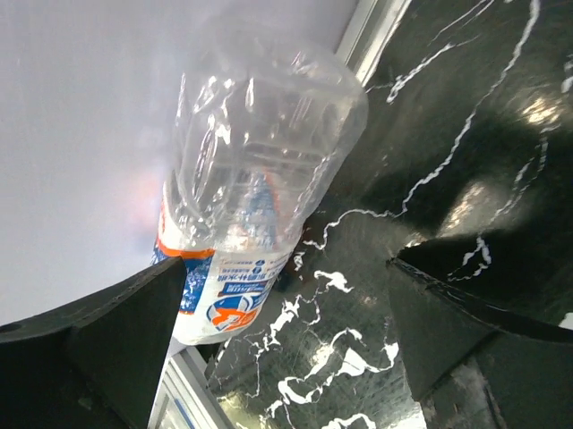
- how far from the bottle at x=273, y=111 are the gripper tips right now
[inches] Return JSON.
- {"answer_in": 2.4}
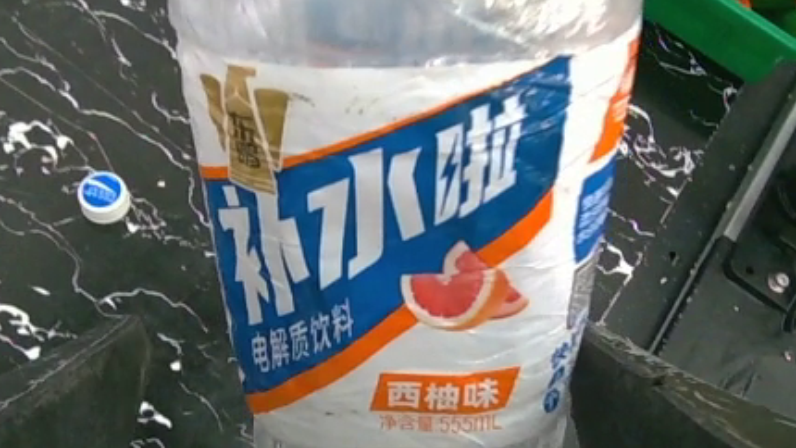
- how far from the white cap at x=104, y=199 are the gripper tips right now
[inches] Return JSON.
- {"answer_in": 13.7}
